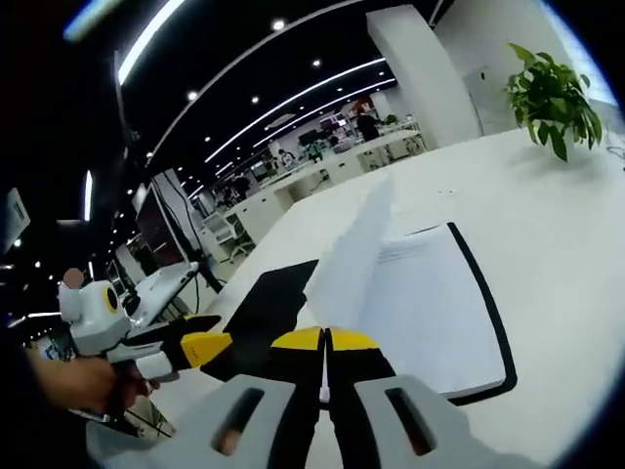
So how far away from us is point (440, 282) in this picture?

236 millimeters

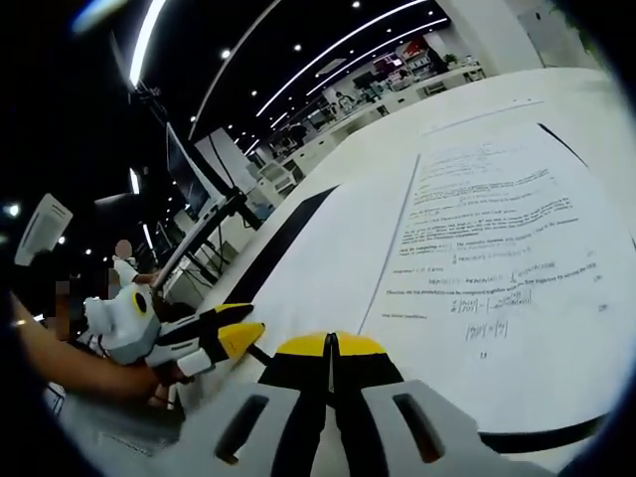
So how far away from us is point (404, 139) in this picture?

375 millimeters

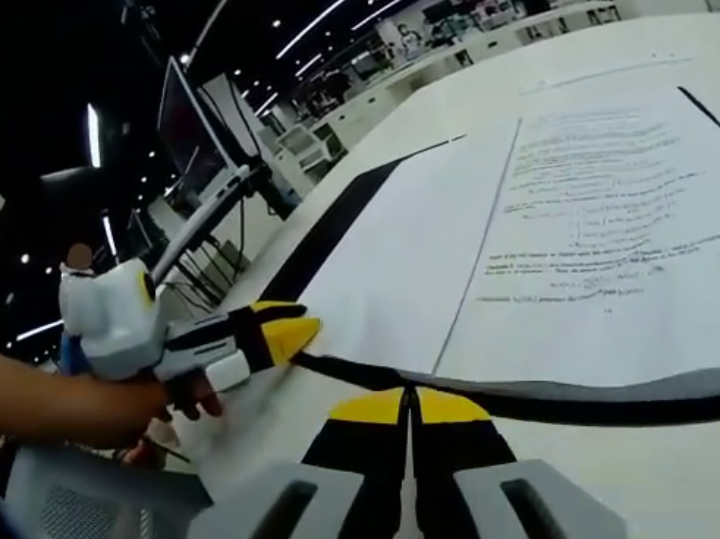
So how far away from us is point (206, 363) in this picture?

180 millimeters

